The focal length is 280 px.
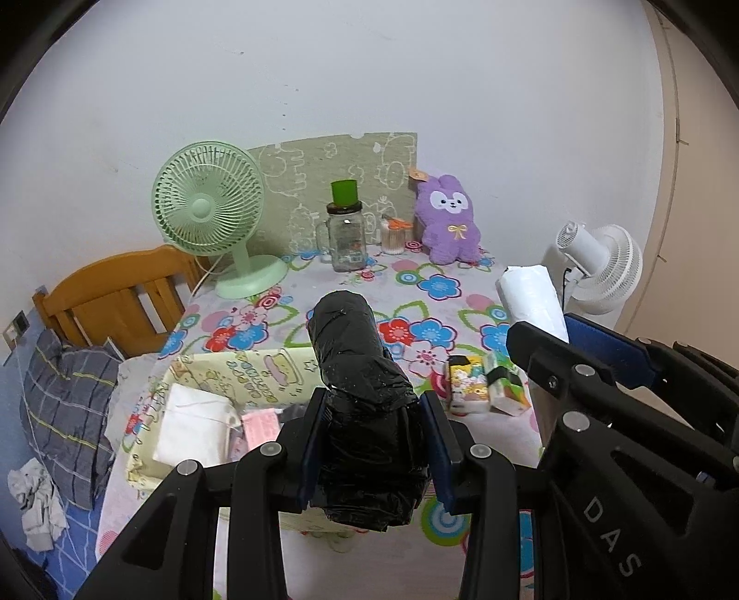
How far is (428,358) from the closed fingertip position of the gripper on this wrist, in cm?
26.5

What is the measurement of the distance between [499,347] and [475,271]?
0.24 meters

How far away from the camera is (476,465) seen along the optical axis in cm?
6.8

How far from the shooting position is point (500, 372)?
0.973 ft

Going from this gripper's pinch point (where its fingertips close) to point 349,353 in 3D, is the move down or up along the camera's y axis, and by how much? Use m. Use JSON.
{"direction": "up", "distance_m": 0.023}

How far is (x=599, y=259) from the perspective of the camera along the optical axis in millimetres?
587

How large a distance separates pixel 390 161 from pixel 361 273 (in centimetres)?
28.1

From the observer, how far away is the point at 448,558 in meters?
0.18

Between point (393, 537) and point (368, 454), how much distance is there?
0.19 m

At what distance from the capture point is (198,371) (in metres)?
0.27

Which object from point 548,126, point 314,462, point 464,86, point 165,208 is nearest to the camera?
point 314,462

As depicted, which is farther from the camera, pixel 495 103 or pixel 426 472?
pixel 495 103

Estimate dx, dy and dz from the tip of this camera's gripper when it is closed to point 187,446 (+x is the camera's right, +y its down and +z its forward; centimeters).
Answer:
(-17.0, 7.9, 7.2)

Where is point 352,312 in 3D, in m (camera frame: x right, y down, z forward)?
(-0.009, -0.004, 0.124)

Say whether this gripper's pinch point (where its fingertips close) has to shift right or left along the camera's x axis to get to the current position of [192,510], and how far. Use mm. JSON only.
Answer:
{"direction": "left", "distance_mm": 43}

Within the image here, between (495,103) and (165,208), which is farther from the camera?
(495,103)

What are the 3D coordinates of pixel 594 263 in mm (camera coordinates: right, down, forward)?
(614, -163, 598)

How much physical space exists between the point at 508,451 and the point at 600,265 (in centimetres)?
66.2

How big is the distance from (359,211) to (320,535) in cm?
52.5

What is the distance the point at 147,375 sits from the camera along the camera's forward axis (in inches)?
18.48

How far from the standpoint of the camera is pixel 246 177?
0.39 m

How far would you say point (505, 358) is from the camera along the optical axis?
1.054ft

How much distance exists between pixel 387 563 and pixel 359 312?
0.22 m

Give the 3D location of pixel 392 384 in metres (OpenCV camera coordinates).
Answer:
(0.007, 0.022, 0.101)

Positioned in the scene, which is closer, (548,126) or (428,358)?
(428,358)

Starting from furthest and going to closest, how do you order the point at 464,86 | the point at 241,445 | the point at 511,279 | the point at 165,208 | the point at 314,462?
the point at 464,86, the point at 165,208, the point at 241,445, the point at 511,279, the point at 314,462

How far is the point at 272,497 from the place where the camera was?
0.06 metres
